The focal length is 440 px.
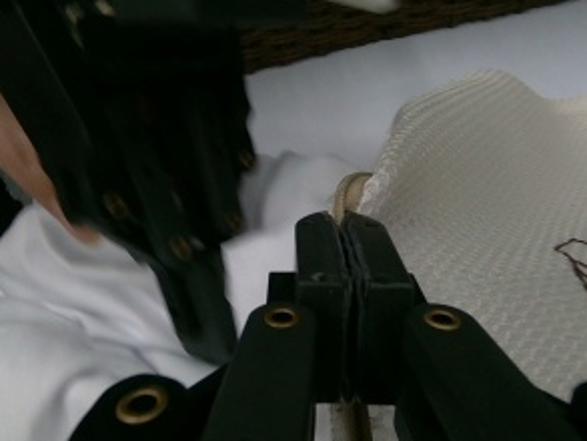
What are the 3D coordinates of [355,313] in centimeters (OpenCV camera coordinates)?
(1.2, 1.8, 8.4)

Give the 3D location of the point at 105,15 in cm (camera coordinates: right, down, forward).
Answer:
(-4.9, -5.4, 11.2)

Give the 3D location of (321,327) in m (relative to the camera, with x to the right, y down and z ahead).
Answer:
(0.005, 0.020, 0.080)

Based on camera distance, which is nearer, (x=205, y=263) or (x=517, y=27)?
(x=205, y=263)

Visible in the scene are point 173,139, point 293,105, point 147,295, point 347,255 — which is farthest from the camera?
point 293,105

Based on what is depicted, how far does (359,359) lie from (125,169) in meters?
0.09

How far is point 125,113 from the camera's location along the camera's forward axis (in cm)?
12.3

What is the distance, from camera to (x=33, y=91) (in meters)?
0.11

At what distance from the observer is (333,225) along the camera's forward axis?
10.9 centimetres

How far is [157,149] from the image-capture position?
5.25 inches

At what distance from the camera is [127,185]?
5.13 inches

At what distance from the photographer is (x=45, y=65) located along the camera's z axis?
106 millimetres

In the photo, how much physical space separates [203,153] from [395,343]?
0.09m

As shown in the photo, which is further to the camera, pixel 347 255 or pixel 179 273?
pixel 179 273

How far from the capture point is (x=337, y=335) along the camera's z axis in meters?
0.08

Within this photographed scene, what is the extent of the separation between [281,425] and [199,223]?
4.07 inches

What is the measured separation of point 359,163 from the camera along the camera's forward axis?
10.60 inches

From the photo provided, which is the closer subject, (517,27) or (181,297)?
(181,297)

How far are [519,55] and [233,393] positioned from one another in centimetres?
32.0

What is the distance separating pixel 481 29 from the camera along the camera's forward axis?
0.31m

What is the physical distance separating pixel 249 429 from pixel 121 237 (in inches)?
3.87

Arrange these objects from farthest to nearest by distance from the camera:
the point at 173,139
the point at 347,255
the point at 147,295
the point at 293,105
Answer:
1. the point at 293,105
2. the point at 147,295
3. the point at 173,139
4. the point at 347,255
